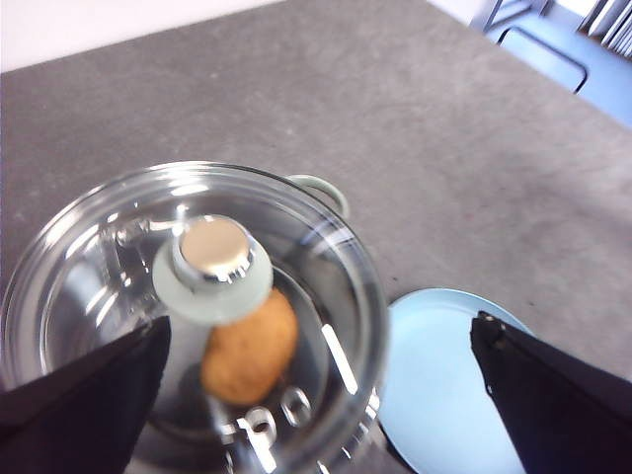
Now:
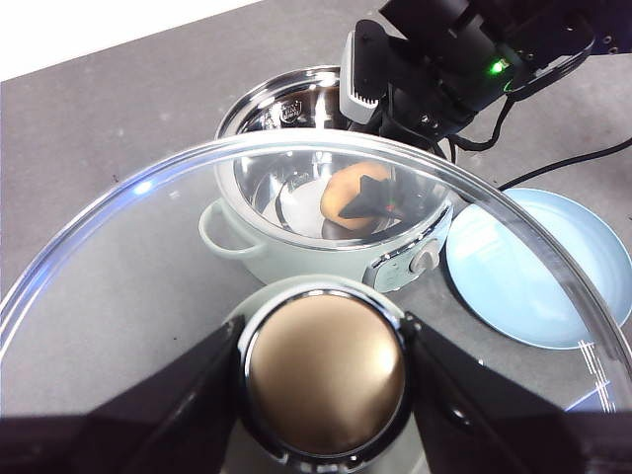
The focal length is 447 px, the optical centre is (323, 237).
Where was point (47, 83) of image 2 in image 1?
out of view
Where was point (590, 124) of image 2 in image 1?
[467, 200]
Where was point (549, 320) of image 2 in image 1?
[493, 455]
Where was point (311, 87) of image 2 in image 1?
[163, 198]
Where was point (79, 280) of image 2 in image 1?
out of view
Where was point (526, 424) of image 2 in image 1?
on the gripper
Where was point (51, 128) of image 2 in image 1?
out of view
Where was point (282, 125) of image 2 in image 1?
[123, 256]
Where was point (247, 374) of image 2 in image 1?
moved
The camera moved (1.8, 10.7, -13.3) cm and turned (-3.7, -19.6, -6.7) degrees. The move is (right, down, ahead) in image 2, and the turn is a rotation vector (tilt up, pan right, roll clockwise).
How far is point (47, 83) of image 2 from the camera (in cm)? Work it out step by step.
In image 1: out of view, so can't triangulate
Estimated depth: about 71.6 cm
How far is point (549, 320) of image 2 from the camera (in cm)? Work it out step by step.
In image 1: (493, 455)
Lens distortion: small
Without the rotation = (493, 455) rotated by (3.7, 19.6, 6.7) degrees = (660, 492)
Shift in y = 492 - 320 = 172 px
Pixels from centre = 492 - 237 = 255 px
Depth = (focal length * move down - pixels from centre * move ahead) / shift = (447 * 10.7 - 255 * (-13.3)) / 172 = (4782.9 - (-3391.5)) / 172 = 8174.4 / 172 = 47.5 cm
